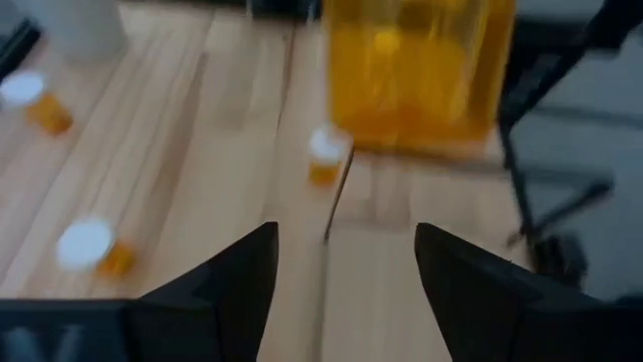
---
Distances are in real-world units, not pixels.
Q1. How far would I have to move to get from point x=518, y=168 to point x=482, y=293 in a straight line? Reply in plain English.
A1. Somewhere around 47.4 cm.

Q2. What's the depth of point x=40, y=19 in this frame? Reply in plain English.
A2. Maybe 42.6 cm.

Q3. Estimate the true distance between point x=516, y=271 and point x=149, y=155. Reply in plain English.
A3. ~44.5 cm

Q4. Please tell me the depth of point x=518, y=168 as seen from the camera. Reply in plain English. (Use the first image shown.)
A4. Roughly 47.2 cm.

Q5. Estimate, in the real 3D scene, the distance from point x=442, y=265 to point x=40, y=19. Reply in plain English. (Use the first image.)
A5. Just about 58.0 cm.

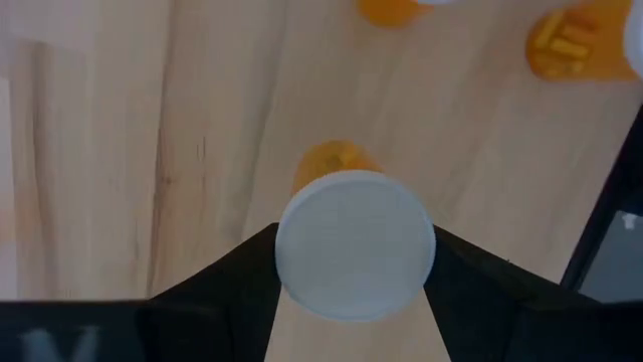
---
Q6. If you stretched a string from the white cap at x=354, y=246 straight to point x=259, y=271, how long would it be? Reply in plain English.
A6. I'd say 2.6 cm.

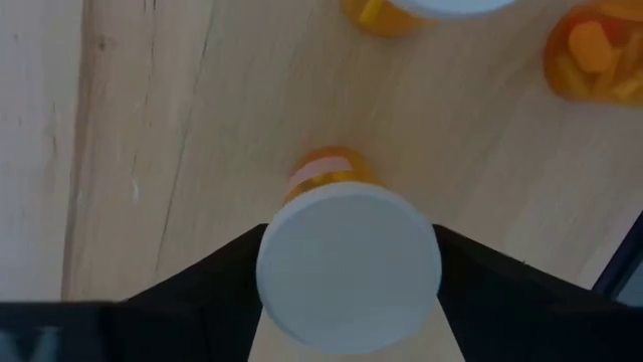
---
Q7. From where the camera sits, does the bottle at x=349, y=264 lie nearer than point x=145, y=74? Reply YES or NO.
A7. YES

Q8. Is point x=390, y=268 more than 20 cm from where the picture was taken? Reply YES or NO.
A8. NO

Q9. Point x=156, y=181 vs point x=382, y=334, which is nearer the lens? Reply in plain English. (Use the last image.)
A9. Point x=382, y=334 sits closer.

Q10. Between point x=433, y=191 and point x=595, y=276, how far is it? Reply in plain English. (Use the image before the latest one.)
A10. I'd say 18.7 cm.

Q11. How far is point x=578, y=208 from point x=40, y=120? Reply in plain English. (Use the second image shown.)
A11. Estimated: 39.9 cm.

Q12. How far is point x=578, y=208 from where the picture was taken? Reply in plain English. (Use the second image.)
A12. About 25.6 cm from the camera.

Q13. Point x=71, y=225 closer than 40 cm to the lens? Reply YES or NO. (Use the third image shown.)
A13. YES

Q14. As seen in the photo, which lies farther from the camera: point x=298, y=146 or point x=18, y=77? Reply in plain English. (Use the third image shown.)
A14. That would be point x=18, y=77.

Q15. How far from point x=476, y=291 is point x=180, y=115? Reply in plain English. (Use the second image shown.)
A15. It's about 20.9 cm.

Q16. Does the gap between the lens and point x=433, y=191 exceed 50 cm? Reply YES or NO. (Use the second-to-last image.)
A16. NO

